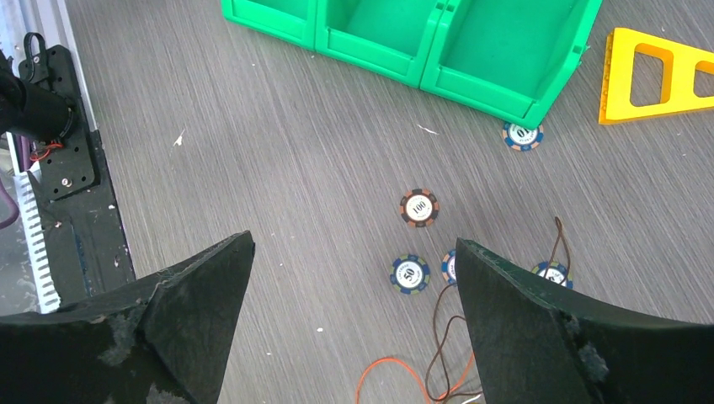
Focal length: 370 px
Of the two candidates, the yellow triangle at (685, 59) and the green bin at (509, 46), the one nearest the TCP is the green bin.
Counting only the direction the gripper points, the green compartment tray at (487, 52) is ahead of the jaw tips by 29 cm.
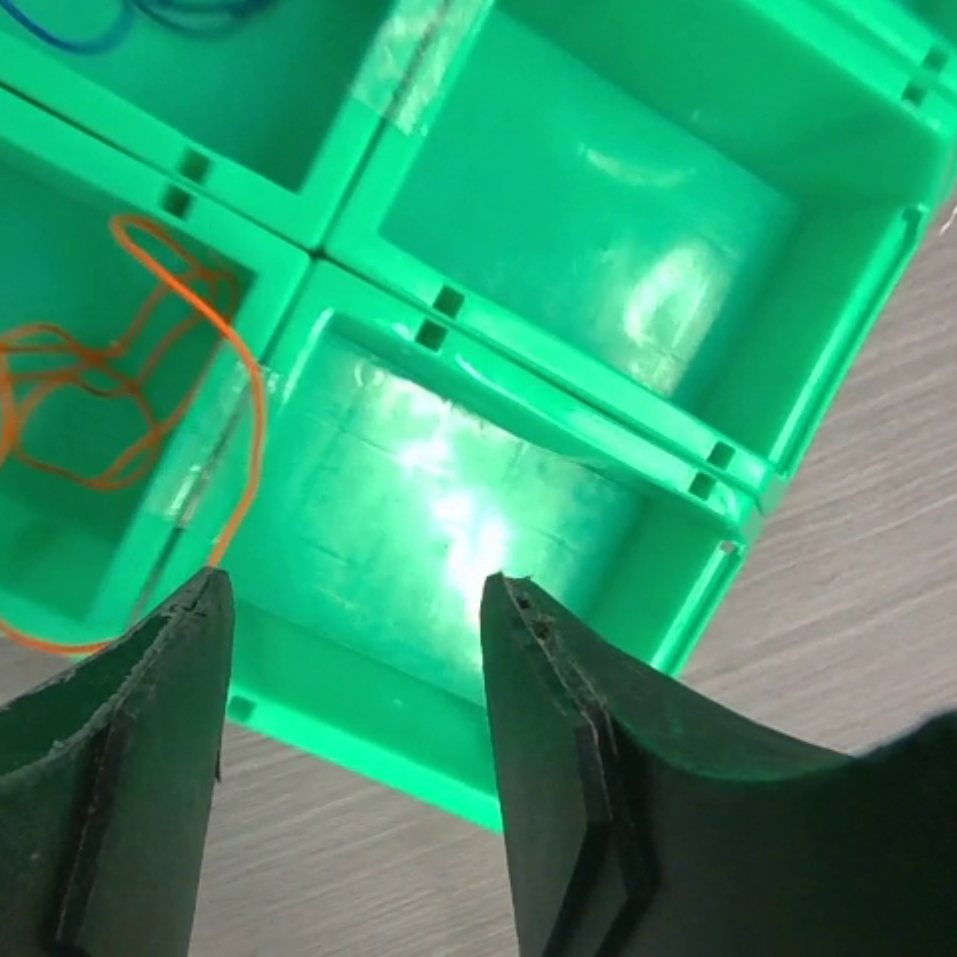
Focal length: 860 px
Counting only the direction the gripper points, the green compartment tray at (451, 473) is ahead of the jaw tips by 12 cm.
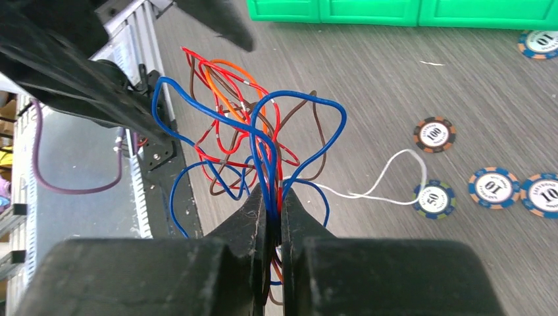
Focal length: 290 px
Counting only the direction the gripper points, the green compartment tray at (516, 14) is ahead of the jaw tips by 19 cm.
